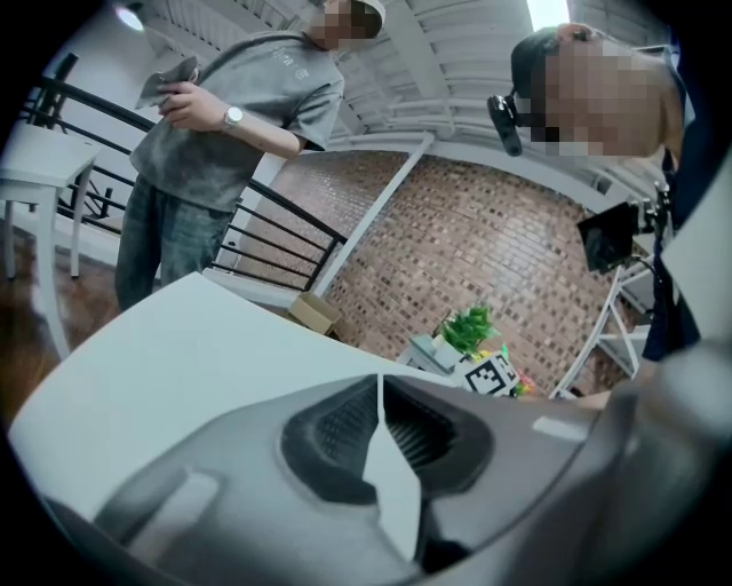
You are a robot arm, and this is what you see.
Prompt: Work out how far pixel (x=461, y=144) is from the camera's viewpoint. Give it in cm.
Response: 139.4 cm

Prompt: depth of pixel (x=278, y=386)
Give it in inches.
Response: 7.5 in

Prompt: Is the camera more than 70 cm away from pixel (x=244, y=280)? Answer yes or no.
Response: yes

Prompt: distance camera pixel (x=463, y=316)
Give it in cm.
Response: 60.8 cm

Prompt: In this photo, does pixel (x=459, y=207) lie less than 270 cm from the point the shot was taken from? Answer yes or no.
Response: yes

